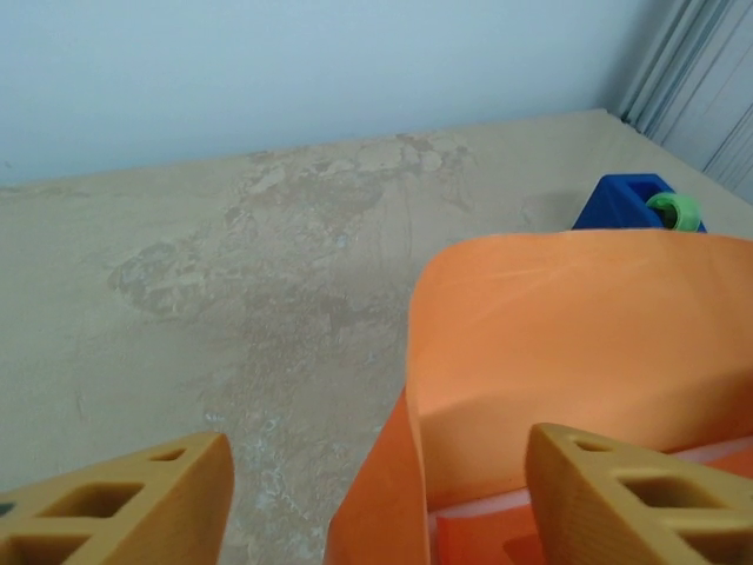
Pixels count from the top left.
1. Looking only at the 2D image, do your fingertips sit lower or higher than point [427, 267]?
lower
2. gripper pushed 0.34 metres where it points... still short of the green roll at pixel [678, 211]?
nope
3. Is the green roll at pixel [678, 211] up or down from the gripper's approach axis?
down
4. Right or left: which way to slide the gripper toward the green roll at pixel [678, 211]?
right
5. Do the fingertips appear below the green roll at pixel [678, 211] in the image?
yep
